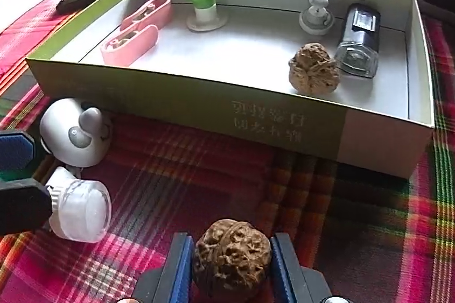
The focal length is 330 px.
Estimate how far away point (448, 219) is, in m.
0.12
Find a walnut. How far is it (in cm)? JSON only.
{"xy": [234, 256], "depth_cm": 10.4}
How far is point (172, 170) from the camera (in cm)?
16.2
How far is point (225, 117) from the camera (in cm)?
15.8
